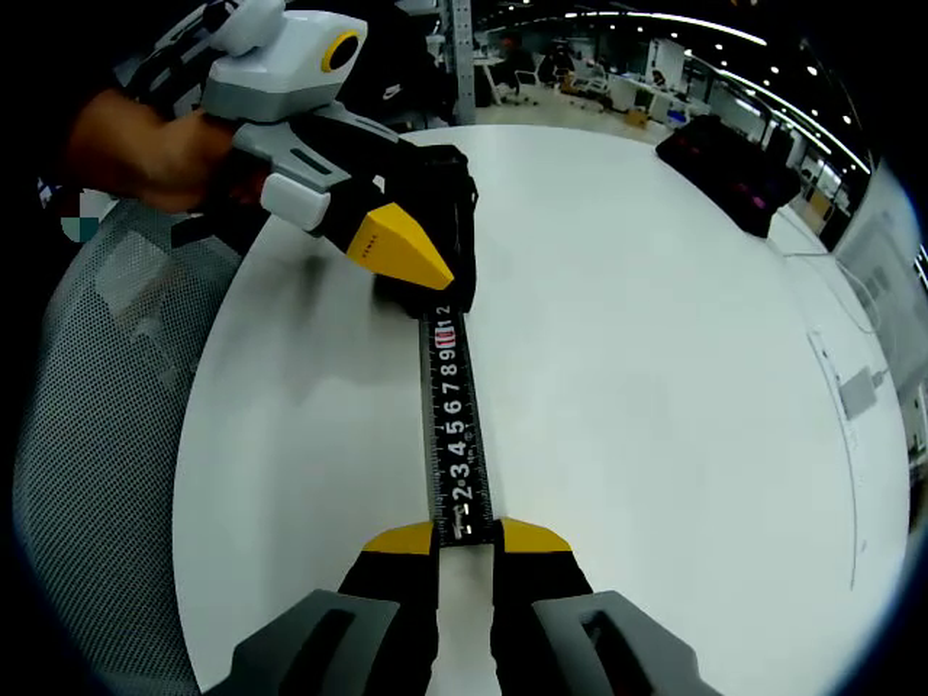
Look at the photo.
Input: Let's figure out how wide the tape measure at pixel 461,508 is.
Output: I'd say 2.3cm.
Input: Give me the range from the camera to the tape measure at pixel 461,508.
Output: Estimated at 10.8cm.
